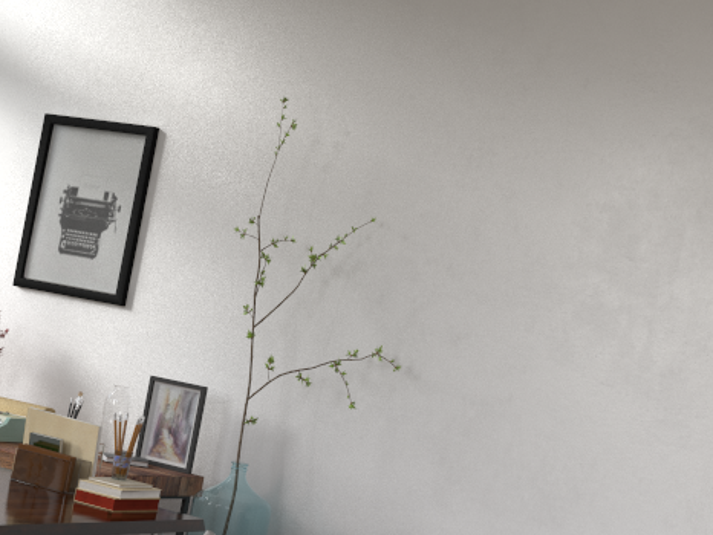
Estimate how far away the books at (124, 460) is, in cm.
559.2
